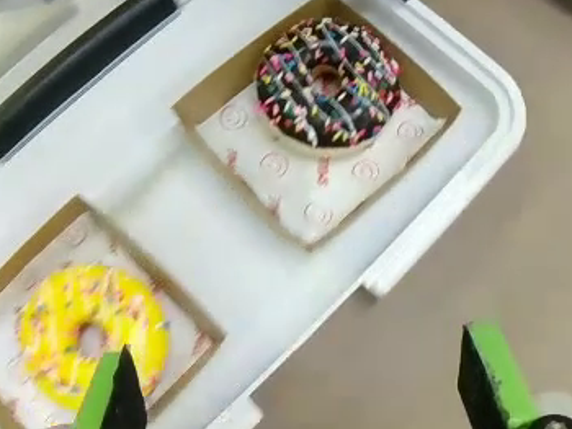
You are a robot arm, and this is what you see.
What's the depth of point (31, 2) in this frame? 218 mm.
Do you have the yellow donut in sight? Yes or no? Yes.
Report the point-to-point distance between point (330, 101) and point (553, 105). 182 mm.
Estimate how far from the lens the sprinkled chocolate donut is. 365 mm.
